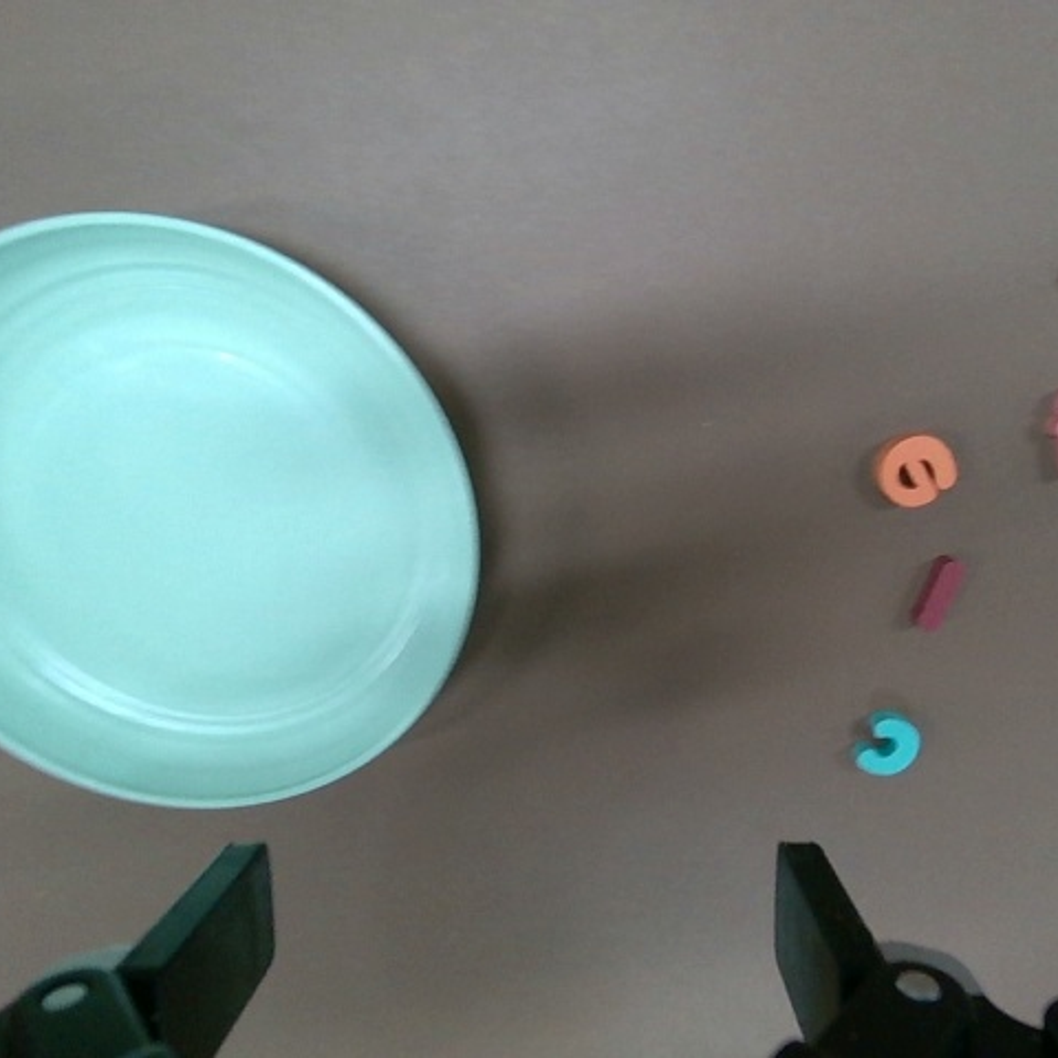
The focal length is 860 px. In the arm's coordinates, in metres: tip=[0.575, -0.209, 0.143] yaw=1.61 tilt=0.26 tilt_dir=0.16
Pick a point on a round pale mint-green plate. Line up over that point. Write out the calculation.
Round pale mint-green plate: pixel (1, 662)
Going straight down, the gripper lands at: (536, 571)
Error right in the picture ~ -0.184 m
Error up in the picture ~ -0.020 m
Picture right, in the arm's axes = (cos(yaw), sin(yaw)) = (cos(1.61), sin(1.61)) = (-0.039, 0.999)
Picture up, in the arm's axes = (-sin(yaw), cos(yaw)) = (-0.999, -0.039)
Move = error right * picture right + error up * picture up = -0.184 * (-0.039, 0.999) + (-0.020) * (-0.999, -0.039) = (0.027, -0.183) m
Goal = tip + move = (0.575, -0.209) + (0.027, -0.183) = (0.602, -0.392) m
Length of the move = sqrt(0.027**2 + (-0.183)**2) = 0.185 m
Lined up before moving (within 0.02 m)? 0.185 >= 0.02, so no
